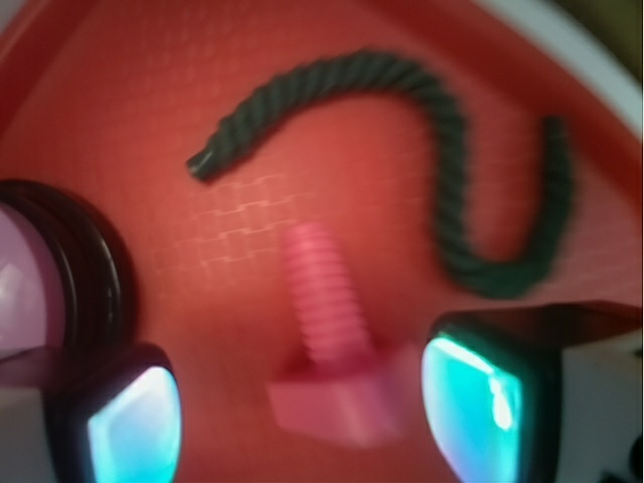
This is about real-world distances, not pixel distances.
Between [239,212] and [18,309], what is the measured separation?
2.74 inches

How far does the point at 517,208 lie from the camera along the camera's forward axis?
119 millimetres

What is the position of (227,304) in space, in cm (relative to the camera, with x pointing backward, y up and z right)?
(-11.4, -2.0, -2.7)

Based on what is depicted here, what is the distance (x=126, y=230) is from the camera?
4.52 inches

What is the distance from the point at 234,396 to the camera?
0.370 feet

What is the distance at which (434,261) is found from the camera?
117 mm

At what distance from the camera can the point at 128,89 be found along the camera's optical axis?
118mm

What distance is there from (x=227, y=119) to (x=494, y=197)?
0.323ft

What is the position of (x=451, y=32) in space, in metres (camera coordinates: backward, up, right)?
(-0.116, 0.078, 0.053)

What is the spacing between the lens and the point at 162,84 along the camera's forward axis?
0.388 feet

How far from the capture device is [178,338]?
11.3cm

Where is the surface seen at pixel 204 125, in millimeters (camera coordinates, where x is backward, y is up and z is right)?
(-118, 43, -36)

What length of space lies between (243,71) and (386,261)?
0.09 meters

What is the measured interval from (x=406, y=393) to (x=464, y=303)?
38mm

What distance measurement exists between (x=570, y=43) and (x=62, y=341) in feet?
0.71

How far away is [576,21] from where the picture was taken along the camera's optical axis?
0.426 feet

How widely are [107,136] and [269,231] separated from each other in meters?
0.07

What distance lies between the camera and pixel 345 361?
91 millimetres
